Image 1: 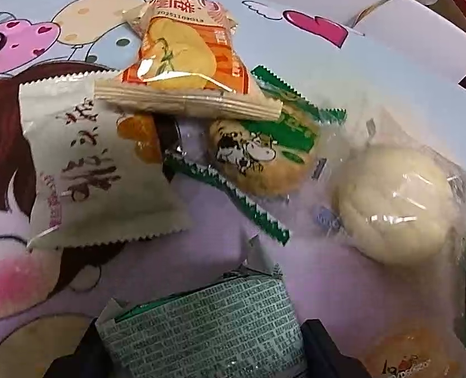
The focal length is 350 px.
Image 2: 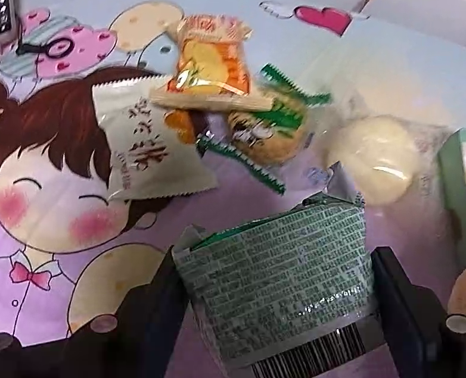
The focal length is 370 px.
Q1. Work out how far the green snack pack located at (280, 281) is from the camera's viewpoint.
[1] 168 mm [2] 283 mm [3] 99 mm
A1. [3]

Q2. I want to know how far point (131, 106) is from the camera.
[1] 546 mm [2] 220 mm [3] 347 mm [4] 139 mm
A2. [2]

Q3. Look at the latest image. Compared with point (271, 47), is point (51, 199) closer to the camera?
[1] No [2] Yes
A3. [2]

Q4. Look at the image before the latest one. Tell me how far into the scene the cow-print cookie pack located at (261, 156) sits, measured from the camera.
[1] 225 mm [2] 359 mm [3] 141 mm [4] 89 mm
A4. [3]

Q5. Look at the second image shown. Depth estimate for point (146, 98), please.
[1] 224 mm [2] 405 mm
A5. [1]

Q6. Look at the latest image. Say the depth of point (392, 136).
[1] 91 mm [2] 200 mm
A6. [2]

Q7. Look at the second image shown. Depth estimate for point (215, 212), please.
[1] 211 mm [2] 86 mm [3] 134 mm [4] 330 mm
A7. [1]

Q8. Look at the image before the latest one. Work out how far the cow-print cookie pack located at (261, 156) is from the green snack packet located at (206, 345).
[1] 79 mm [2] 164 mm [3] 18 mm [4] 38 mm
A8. [1]

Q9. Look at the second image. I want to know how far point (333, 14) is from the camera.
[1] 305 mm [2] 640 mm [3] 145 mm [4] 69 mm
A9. [1]

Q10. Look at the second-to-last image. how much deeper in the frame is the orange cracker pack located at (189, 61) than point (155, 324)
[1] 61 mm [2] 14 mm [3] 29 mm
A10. [3]

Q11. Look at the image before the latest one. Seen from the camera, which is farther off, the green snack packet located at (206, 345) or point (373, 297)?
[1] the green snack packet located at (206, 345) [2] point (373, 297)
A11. [2]

